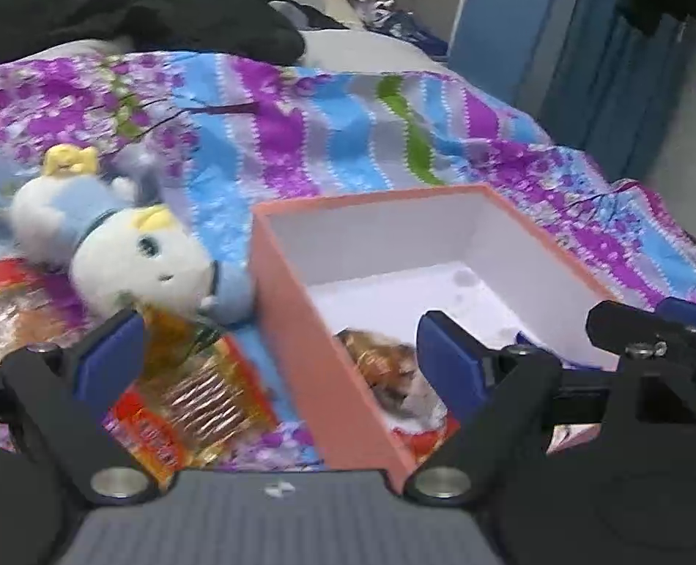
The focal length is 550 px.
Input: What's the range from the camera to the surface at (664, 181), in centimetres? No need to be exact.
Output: It's 220 cm away.
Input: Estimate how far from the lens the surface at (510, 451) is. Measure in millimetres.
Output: It's about 75 mm away.
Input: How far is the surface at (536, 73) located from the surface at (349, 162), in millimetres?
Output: Somewhere around 1885 mm.
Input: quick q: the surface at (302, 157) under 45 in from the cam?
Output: yes
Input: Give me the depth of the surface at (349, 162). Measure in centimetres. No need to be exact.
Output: That's 84 cm.
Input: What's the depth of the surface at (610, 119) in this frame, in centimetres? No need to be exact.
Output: 221 cm.
